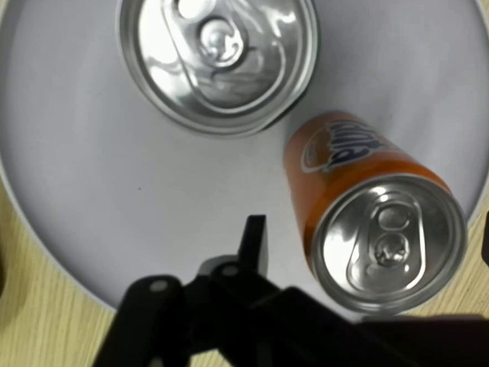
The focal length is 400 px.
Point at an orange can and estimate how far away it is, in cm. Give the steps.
Position in the image: (381, 221)
Endpoints: (318, 281), (409, 156)
Span in the image = √((409 - 318)² + (281 - 156)²) = 155 px
True span ≈ 5.3 cm
Distance from the camera = focal length · true span / span in the image = 400 · 5.3 / 155 = 13.7 cm
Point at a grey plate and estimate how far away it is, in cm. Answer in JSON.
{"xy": [135, 192], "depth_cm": 23.1}
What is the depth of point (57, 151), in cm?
21.7
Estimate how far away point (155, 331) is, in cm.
8.8
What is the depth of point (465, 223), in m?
0.14
